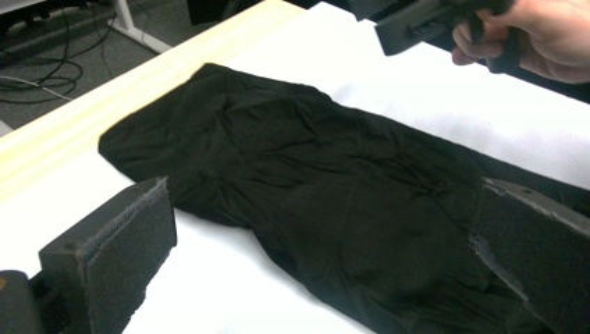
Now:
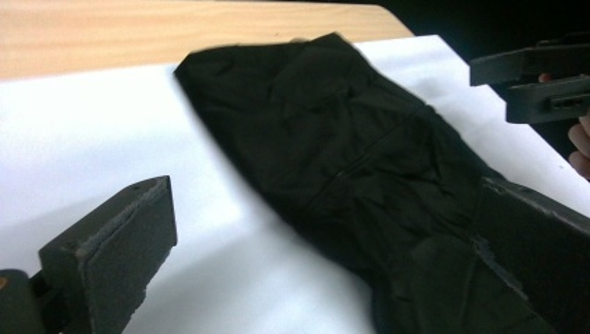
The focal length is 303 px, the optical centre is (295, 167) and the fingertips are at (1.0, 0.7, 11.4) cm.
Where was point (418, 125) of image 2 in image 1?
[283, 105]
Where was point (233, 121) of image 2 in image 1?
[142, 168]
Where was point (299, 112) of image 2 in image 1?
[193, 137]
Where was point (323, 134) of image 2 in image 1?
[209, 146]
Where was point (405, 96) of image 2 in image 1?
[272, 85]
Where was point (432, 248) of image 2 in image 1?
[308, 190]
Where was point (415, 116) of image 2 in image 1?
[278, 99]
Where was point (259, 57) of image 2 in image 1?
[151, 113]
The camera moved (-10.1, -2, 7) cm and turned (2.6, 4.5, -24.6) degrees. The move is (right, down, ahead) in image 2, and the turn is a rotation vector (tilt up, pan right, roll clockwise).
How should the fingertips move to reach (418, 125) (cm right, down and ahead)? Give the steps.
Match in image 1: (283, 105)
Lens distortion: small
Corrected for the turn = (283, 105) rotated by (-2.6, -4.5, 24.6) degrees = (284, 114)
Disparity in x = 284 - 418 = -134 px
Pixels from centre = 284 - 295 = -11 px
Depth = (focal length * move right - pixels from centre * move ahead) / disparity = (303 * (-10.1) - (-11) * 7) / (-134) = (-3060.3 - (-77)) / (-134) = -2983.3 / (-134) = 22.3 cm
Right of the camera = (x - centre x) * depth / focal length = (418 - 295) * 22.3 / 303 = 9.1 cm
Down from the camera = (y - centre y) * depth / focal length = (125 - 167) * 22.3 / 303 = -3.1 cm
From the fingertips = (right, down, depth) - fingertips = (9.1, -3.1, 22.3) - (1.0, 0.7, 11.4) = (8.1, -3.8, 10.9) cm
Between the fingers? no
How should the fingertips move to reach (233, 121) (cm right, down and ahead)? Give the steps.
Match in image 1: (142, 168)
Lens distortion: small
Corrected for the turn = (142, 168) rotated by (-2.6, -4.5, 24.6) degrees = (123, 110)
Disparity in x = 123 - 233 = -110 px
Pixels from centre = 123 - 295 = -172 px
Depth = (focal length * move right - pixels from centre * move ahead) / disparity = (303 * (-10.1) - (-172) * 7) / (-110) = (-3060.3 - (-1204)) / (-110) = -1856.3 / (-110) = 16.9 cm
Right of the camera = (x - centre x) * depth / focal length = (233 - 295) * 16.9 / 303 = -3.5 cm
Down from the camera = (y - centre y) * depth / focal length = (121 - 167) * 16.9 / 303 = -2.6 cm
From the fingertips = (right, down, depth) - fingertips = (-3.5, -2.6, 16.9) - (1.0, 0.7, 11.4) = (-4.5, -3.3, 5.5) cm
Between the fingers? no
